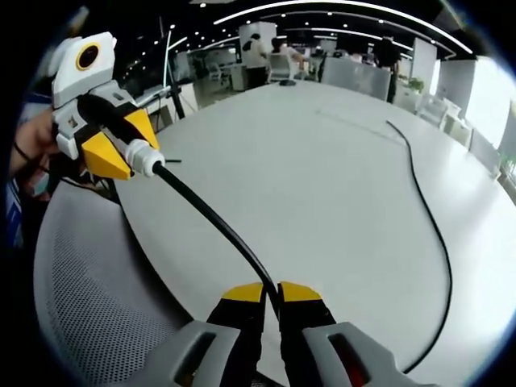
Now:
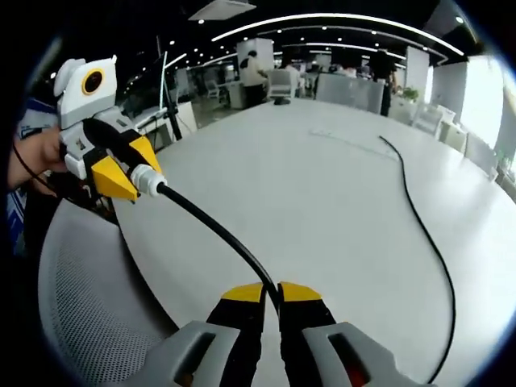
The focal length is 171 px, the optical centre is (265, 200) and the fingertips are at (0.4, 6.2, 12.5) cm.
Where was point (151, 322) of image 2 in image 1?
[157, 305]
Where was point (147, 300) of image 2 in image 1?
[153, 280]
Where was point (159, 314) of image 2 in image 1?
[164, 297]
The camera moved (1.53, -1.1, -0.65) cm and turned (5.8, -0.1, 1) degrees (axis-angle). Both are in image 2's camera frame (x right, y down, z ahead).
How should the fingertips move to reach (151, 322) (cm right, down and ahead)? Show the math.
Match in image 1: (157, 305)
Lens distortion: too large to triangulate
Depth ≈ 14.8 cm
Right of the camera ≈ -15.5 cm
Down from the camera ≈ 16.5 cm
From the fingertips = (right, down, depth) − fingertips = (-15.5, 16.5, 14.8) − (0.4, 6.2, 12.5) = (-15.9, 10.3, 2.3) cm
Between the fingers? no
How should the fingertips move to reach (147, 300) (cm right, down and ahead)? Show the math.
Match in image 1: (153, 280)
Lens distortion: too large to triangulate
Depth ≈ 17.7 cm
Right of the camera ≈ -17.6 cm
Down from the camera ≈ 14.9 cm
From the fingertips = (right, down, depth) − fingertips = (-17.6, 14.9, 17.7) − (0.4, 6.2, 12.5) = (-18.0, 8.7, 5.2) cm
Between the fingers? no
